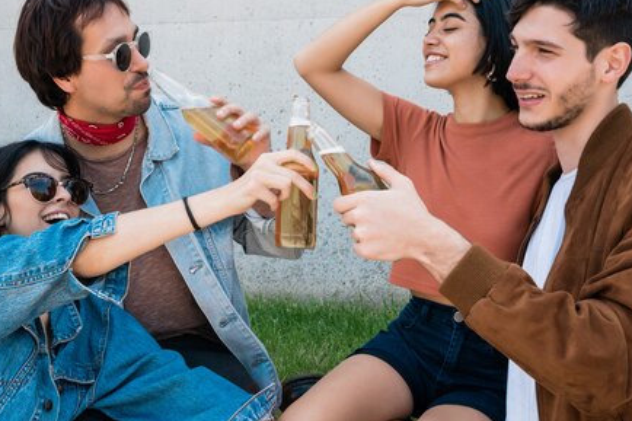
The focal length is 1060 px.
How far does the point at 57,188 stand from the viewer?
2758 mm

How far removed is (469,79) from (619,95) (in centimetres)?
314

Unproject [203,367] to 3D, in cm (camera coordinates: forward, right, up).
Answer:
(281, -30, -41)

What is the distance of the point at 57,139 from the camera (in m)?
3.14

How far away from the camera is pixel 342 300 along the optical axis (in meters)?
6.29

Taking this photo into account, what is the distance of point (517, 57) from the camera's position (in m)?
2.62

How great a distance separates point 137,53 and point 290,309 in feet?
9.17

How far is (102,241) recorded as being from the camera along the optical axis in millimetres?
2469

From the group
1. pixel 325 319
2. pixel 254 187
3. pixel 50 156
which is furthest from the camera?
pixel 325 319

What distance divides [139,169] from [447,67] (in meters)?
0.97

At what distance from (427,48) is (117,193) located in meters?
1.01

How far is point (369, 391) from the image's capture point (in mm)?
2832

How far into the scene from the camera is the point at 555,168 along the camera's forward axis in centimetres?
275

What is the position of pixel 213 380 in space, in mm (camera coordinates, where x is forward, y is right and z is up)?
(2771, -267, -442)

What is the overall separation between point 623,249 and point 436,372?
0.83m

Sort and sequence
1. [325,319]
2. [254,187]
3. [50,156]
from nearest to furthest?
[254,187] → [50,156] → [325,319]

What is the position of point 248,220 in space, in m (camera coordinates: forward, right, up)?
(3.21, -0.20, -0.03)

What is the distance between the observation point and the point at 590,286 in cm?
219

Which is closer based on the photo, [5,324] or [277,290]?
[5,324]

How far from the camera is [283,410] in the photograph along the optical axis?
3.20m

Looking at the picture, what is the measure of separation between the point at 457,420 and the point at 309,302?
11.5 feet

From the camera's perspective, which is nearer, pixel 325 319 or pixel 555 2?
pixel 555 2
